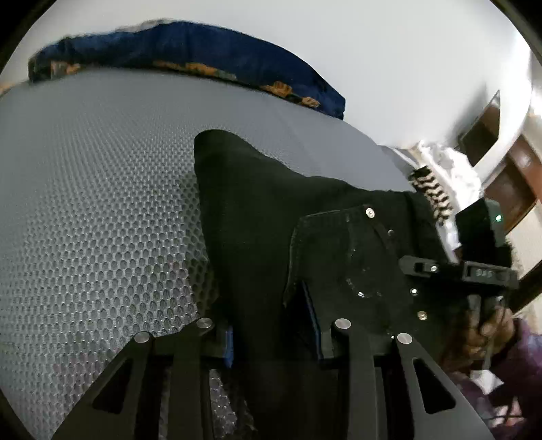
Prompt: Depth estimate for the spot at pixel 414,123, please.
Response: Approx. 76.4 cm.

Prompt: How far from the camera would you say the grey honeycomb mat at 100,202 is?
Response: Approx. 12.0 cm.

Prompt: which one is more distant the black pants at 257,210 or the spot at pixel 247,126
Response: The spot at pixel 247,126.

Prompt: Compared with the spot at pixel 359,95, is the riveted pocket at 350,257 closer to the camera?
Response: Yes.

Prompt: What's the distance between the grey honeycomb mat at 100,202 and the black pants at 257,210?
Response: Approx. 12.0 cm.

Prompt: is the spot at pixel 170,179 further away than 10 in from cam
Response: No.

